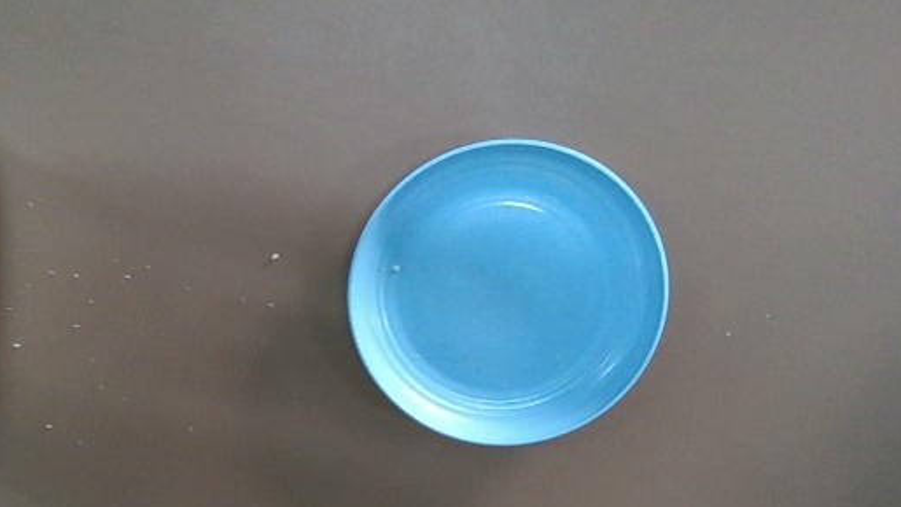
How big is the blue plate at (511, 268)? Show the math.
True span ≈ 19.7 cm
Edges: (349, 292), (667, 292)
Span in the image = 667 − 349 = 318 px
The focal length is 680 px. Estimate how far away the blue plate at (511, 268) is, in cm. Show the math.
Depth = focal length × true span ÷ span in the image = 680 × 19.7 ÷ 318 = 42.1 cm
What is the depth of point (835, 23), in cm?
39.6
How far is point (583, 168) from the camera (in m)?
0.405
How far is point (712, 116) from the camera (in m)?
0.413
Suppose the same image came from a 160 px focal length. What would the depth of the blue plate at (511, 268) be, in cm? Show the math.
Depth = focal length × true span ÷ span in the image = 160 × 19.7 ÷ 318 = 9.9 cm
